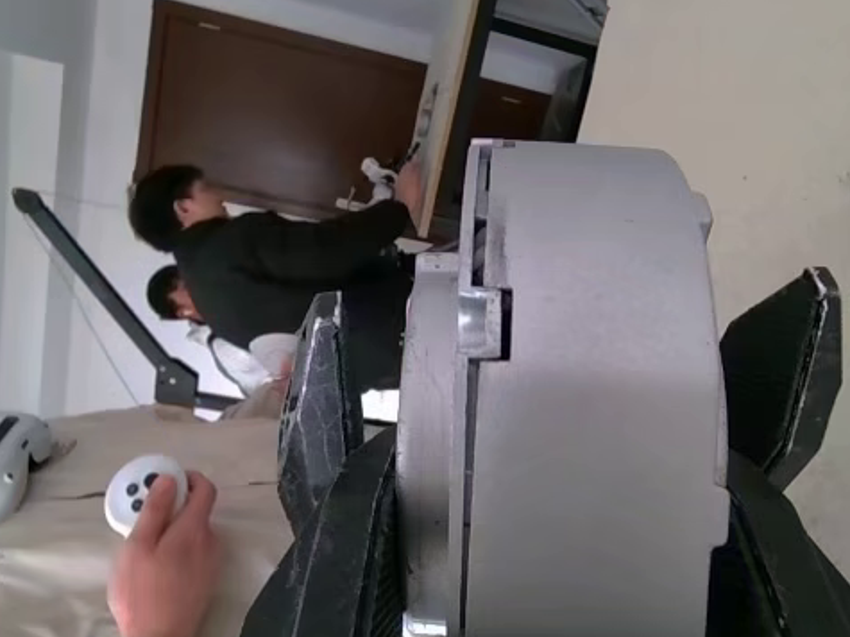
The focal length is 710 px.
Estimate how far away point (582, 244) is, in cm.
7.6
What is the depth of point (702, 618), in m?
0.068
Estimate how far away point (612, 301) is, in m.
0.072
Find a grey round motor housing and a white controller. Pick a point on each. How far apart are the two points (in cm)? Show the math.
Grey round motor housing: pixel (593, 450), depth: about 6.8 cm
White controller: pixel (145, 491), depth: about 52.7 cm
Offset in the image plane: about 25.7 cm
Depth offset = 52.7 - 6.8 = 45.9 cm
Straight-line distance = sqrt(offset in the image plane^2 + depth offset^2) = sqrt(25.7^2 + 45.9^2) = 52.6 cm
